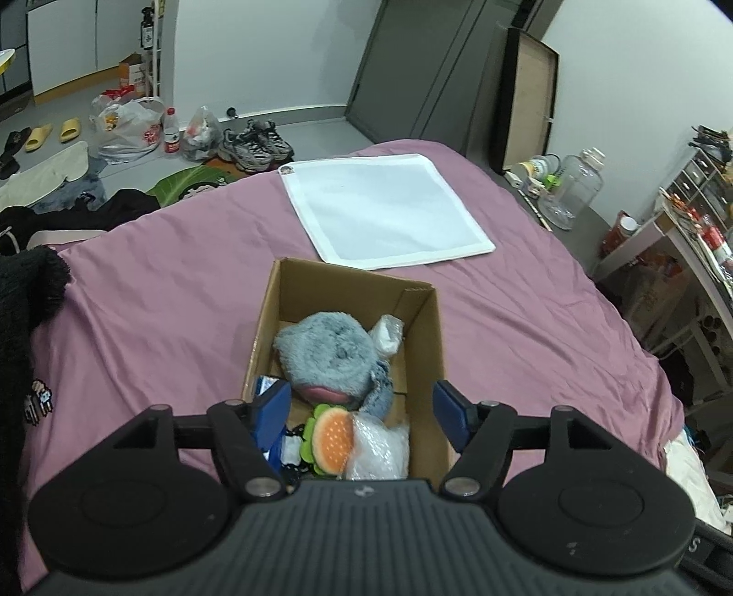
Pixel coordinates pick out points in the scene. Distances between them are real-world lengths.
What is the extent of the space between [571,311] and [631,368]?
18.0 centimetres

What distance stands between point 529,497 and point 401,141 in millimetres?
722

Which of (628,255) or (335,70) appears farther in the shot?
(335,70)

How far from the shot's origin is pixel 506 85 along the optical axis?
0.653m

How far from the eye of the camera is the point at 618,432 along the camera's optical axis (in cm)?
39.6

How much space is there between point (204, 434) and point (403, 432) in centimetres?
21.7

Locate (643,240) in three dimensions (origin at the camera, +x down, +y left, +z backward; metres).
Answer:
(-0.135, -0.579, -0.518)

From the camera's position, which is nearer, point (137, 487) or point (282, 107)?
point (137, 487)

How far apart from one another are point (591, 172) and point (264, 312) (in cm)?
77.2

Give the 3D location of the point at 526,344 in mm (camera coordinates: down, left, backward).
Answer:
(53, -222, -425)

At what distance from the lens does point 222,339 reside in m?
0.329

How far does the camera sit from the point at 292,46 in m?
1.083

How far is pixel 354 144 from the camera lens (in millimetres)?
1452

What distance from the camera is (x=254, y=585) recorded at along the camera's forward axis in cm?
3.5

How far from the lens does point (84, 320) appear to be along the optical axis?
27.8 centimetres

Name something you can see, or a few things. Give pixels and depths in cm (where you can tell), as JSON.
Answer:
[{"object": "purple bed", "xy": [161, 284], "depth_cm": 34.5}, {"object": "water bottle", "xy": [172, 130]}, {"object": "white cloth", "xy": [385, 208], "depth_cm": 50.3}, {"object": "plastic bag", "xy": [125, 126], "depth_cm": 89.6}, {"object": "box", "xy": [414, 316], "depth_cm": 34.3}, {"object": "clear jug", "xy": [571, 187]}]

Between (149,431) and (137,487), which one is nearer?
(137,487)

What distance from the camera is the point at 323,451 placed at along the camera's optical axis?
0.826 feet
